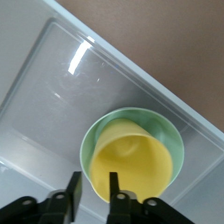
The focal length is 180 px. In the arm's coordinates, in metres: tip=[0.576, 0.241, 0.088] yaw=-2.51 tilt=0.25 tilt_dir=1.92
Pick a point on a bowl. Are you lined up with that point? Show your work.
Bowl: at (165, 133)
Spot straight below the gripper: (98, 162)
Offset right in the picture ≈ 0.080 m
Offset up in the picture ≈ 0.012 m
Picture right, in the arm's axes = (cos(yaw), sin(yaw)) = (cos(-2.51), sin(-2.51)) = (-0.807, -0.590)
Picture up, in the arm's axes = (-sin(yaw), cos(yaw)) = (0.590, -0.807)
Move = offset right × picture right + offset up × picture up = 0.080 × (-0.807, -0.590) + 0.012 × (0.590, -0.807) = (-0.057, -0.057) m
New position = tip + move = (0.576, 0.241) + (-0.057, -0.057) = (0.519, 0.184) m
Length of the move = √((-0.057)² + (-0.057)²) = 0.081 m
Lined up (within 0.02 m)? 0.081 ≥ 0.02, so no
